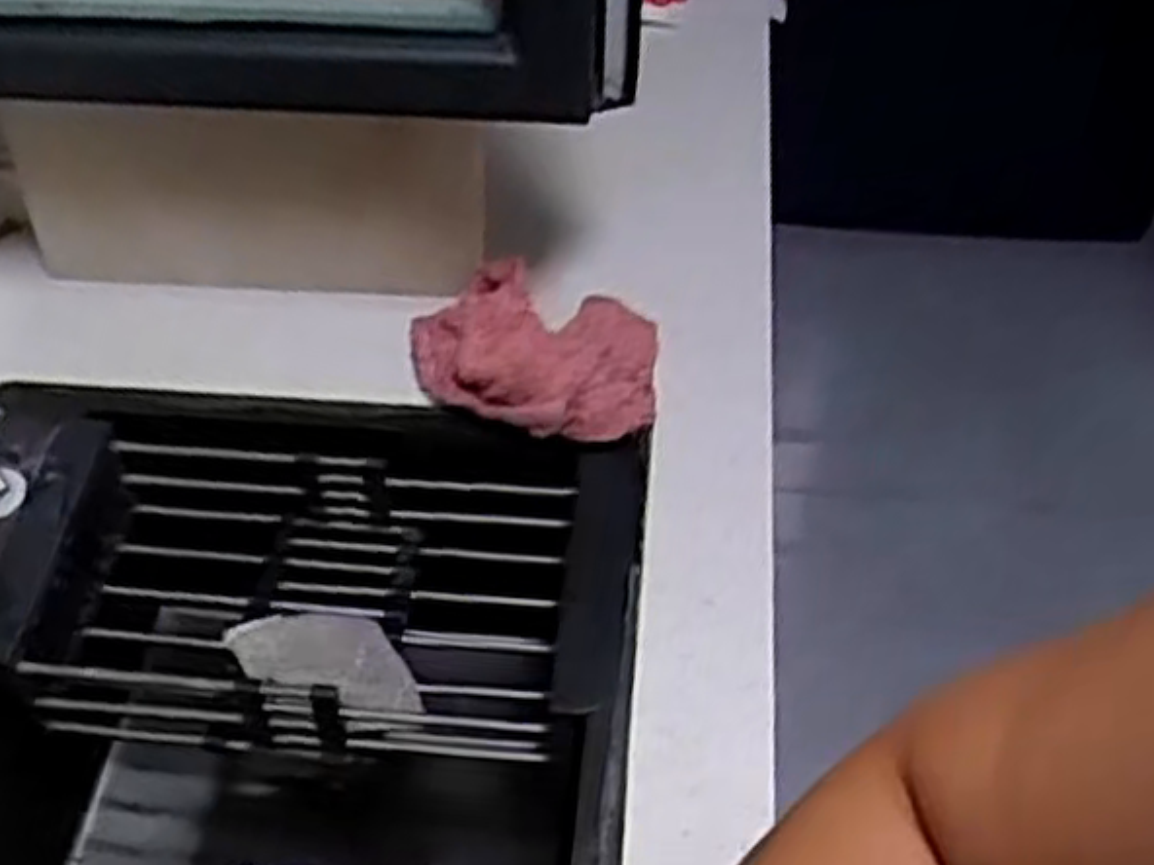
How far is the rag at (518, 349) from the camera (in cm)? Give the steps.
Opposite edges: (413, 321), (656, 401)
Real span ≈ 15.8 cm
Span in pixels = √((656 − 413)² + (401 − 321)²) = 256 px
Focal length ≈ 1320 px
Depth = focal length × real span / span in pixels = 1320 × 15.8 / 256 = 81.5 cm
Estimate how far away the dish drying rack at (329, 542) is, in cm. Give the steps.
Opposite edges: (51, 585), (626, 609)
Real span ≈ 35.1 cm
Span in pixels = √((626 − 51)² + (609 − 585)²) = 576 px
Depth = focal length × real span / span in pixels = 1320 × 35.1 / 576 = 80.4 cm
